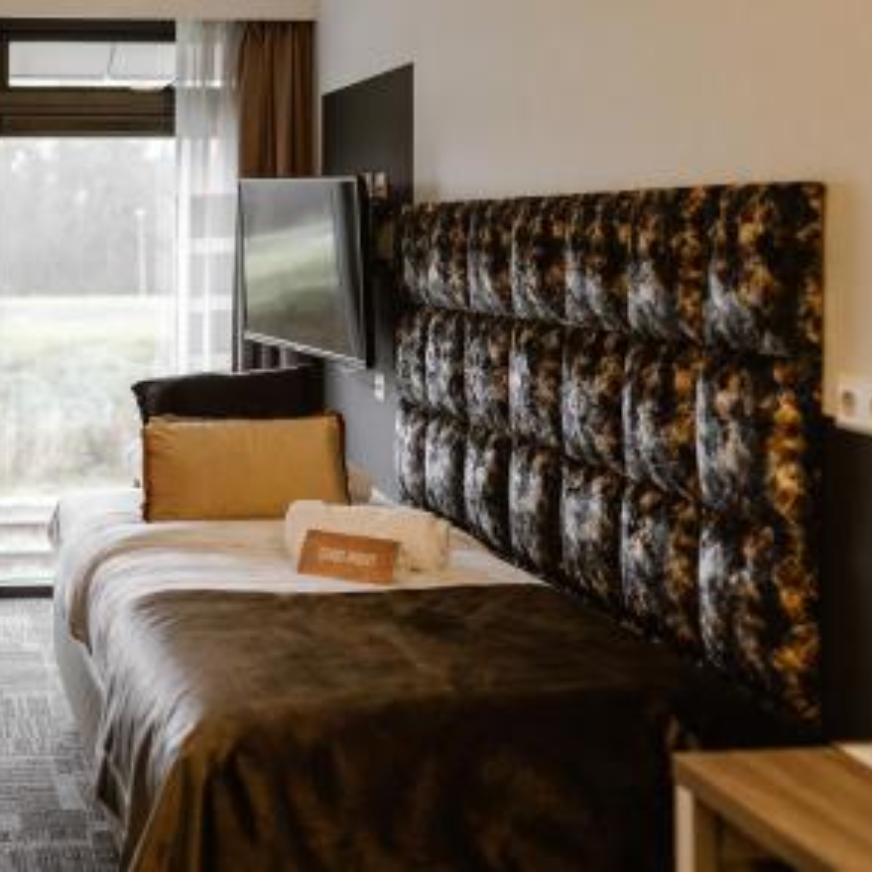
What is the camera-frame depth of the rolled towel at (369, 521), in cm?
414.8
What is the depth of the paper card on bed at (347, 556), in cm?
411.7
